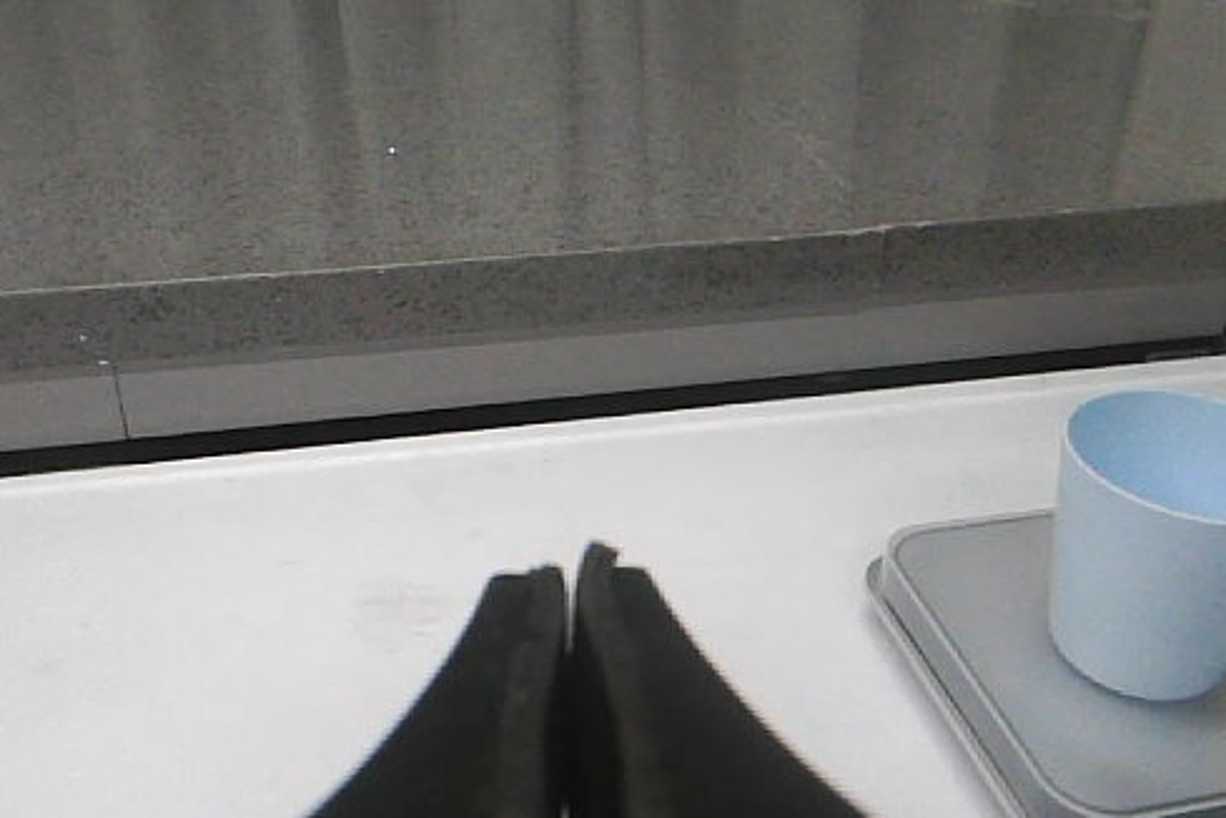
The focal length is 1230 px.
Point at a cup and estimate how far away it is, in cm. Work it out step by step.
Pixel: (1152, 472)
Edges: (1159, 698), (1202, 397)
Size in the image = √((1202 - 1159)² + (698 - 397)²) = 304 px
Actual size ≈ 10.0 cm
Distance from the camera = focal length · actual size / size in the image = 1230 · 10.0 / 304 = 40.5 cm
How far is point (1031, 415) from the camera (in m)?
0.633
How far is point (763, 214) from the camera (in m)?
0.622
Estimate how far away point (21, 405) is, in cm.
57.5
